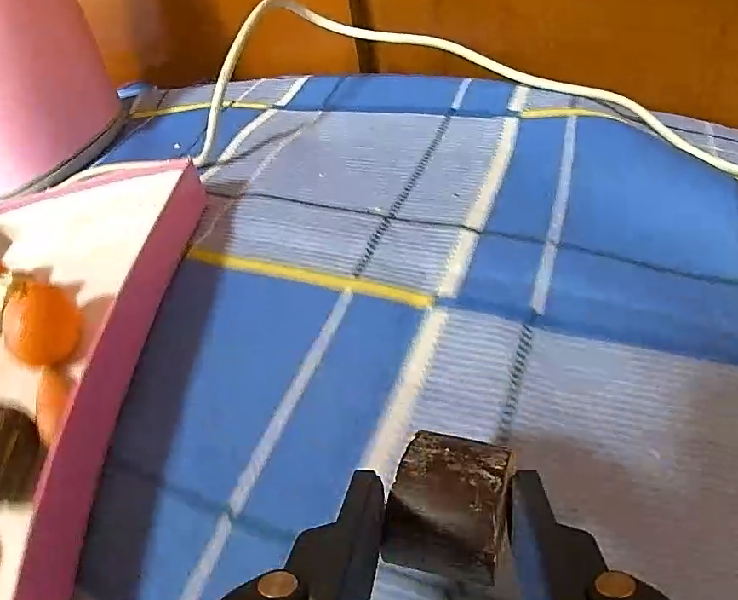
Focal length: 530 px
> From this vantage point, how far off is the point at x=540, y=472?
About 15.3 centimetres
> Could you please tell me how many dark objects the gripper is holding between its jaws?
One
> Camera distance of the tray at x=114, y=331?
About 18.9 centimetres
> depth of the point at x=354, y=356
About 19.9 centimetres
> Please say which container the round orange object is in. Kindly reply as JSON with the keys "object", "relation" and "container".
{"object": "round orange object", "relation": "in", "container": "pink-edged tray"}
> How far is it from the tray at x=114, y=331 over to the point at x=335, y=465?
About 10.2 centimetres
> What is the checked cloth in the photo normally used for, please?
Covering a surface
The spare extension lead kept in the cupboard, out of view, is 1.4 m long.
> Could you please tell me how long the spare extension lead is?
1.4 m
